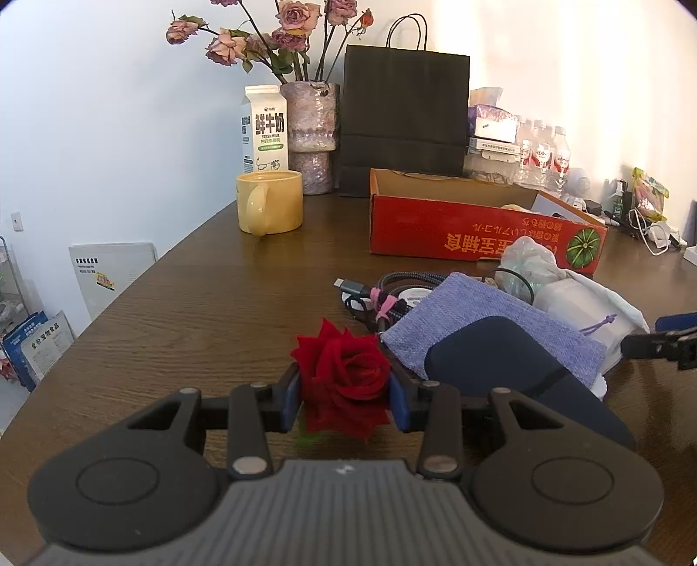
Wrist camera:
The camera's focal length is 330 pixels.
Query: what's the real distance the wooden table at pixel (196, 314) to the red rose at pixel (344, 383)
Result: 0.191 m
Query: Estimate the distance from the camera to the red rose at pixel (344, 383).
Result: 0.126 m
Query: dist the red cardboard box at pixel (436, 227) to pixel (313, 66)?
Result: 0.495 m
Query: Figure out whether pixel (484, 161) or pixel (181, 308) is nearer the camera.
Result: pixel (181, 308)
Query: Work out how far pixel (286, 228) is from pixel (484, 161).
Result: 0.442 m
Query: what is distance of the red cardboard box at pixel (436, 227) to the camera
Result: 0.354 m
Query: Determine whether the wooden table at pixel (196, 314) is positioned farther from the camera than pixel (466, 140). Write 1 for yes and 0 for no.
Result: 0
